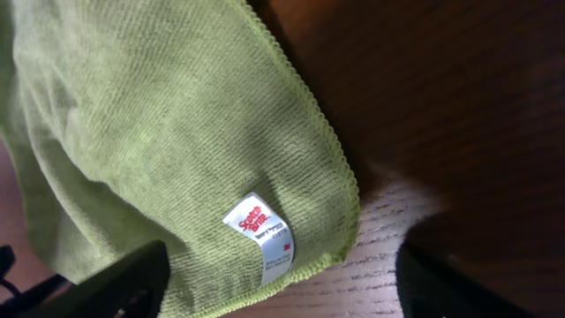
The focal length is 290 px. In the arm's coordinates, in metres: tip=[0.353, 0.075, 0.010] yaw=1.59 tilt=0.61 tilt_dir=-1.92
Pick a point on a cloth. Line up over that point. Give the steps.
Cloth: pixel (163, 120)
Spot straight below the gripper: (299, 245)
Gap right in the picture: about -0.075 m
Gap up in the picture: about 0.041 m
Picture right, in the arm's axes = (cos(yaw), sin(yaw)) = (cos(1.59), sin(1.59)) = (-0.019, 1.000)
Picture up, in the arm's axes = (-sin(yaw), cos(yaw)) = (-1.000, -0.019)
Move = gap right * picture right + gap up * picture up = -0.075 * (-0.019, 1.000) + 0.041 * (-1.000, -0.019) = (-0.040, -0.076) m
New position = tip + move = (0.353, 0.075) + (-0.040, -0.076) = (0.313, -0.001) m
Length of the move = sqrt((-0.040)^2 + (-0.076)^2) = 0.086 m
Already lined up (within 0.02 m)? 0.086 >= 0.02, so no
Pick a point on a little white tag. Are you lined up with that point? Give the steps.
Little white tag: pixel (252, 219)
Spot straight below the gripper: (299, 245)
Gap right in the picture: about -0.023 m
Gap up in the picture: about 0.003 m
Picture right, in the arm's axes = (cos(yaw), sin(yaw)) = (cos(1.59), sin(1.59)) = (-0.019, 1.000)
Picture up, in the arm's axes = (-sin(yaw), cos(yaw)) = (-1.000, -0.019)
Move = gap right * picture right + gap up * picture up = -0.023 * (-0.019, 1.000) + 0.003 * (-1.000, -0.019) = (-0.003, -0.023) m
New position = tip + move = (0.353, 0.075) + (-0.003, -0.023) = (0.350, 0.052) m
Length of the move = sqrt((-0.003)^2 + (-0.023)^2) = 0.023 m
Lined up (within 0.02 m)? 0.023 >= 0.02, so no
